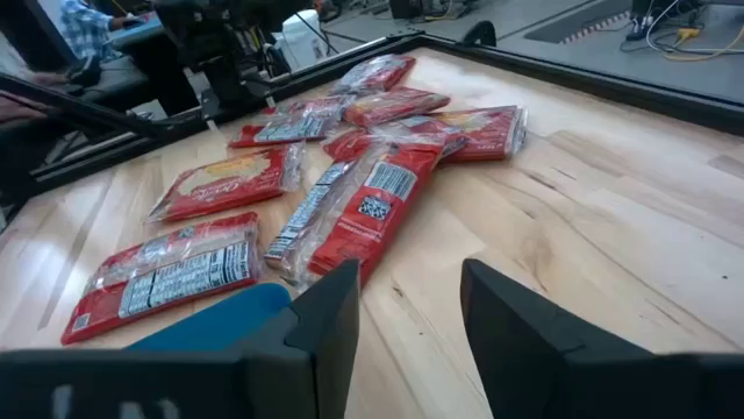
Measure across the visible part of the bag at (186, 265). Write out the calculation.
Real size: about 16.3 cm
Opposite edges: (79, 302), (255, 243)
Size in pixels = sqrt((255 - 79)^2 + (302 - 243)^2) = 186 px
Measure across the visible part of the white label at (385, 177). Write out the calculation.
Real size: about 3.6 cm
Opposite edges: (372, 172), (411, 187)
Size in pixels = sqrt((411 - 372)^2 + (187 - 172)^2) = 42 px
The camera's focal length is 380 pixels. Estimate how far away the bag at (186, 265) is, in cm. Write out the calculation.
Depth = focal length * real size / size in pixels = 380 * 16.3 / 186 = 33.3 cm
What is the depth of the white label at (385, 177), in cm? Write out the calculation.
Depth = focal length * real size / size in pixels = 380 * 3.6 / 42 = 32.6 cm
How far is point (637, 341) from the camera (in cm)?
20.3
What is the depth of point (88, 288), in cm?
34.2
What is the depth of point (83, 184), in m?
0.64
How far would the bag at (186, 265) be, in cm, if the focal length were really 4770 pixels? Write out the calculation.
Depth = focal length * real size / size in pixels = 4770 * 16.3 / 186 = 418.0 cm
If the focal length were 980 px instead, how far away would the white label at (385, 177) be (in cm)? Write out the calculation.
Depth = focal length * real size / size in pixels = 980 * 3.6 / 42 = 84.0 cm
